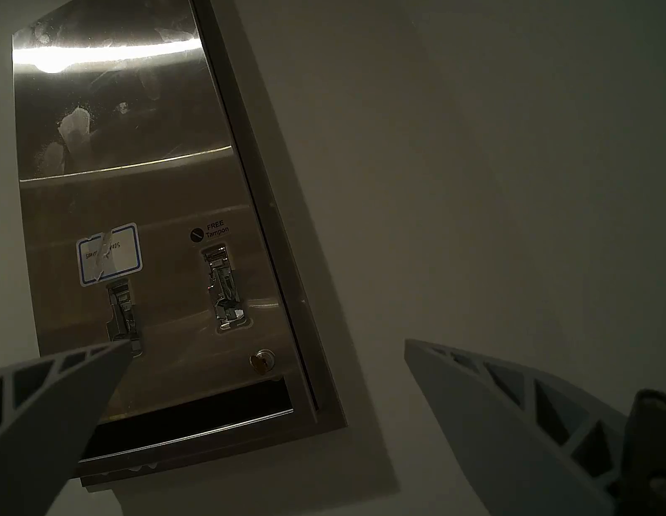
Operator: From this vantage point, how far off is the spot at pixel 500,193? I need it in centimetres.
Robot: 45.4
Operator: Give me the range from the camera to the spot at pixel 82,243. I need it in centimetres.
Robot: 44.5
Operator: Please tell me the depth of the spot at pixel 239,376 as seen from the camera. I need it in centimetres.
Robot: 40.7
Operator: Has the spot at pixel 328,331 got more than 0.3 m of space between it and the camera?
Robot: yep
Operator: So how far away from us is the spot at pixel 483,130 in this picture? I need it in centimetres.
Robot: 46.8
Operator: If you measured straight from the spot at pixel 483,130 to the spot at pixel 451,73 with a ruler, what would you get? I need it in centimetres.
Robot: 8.3
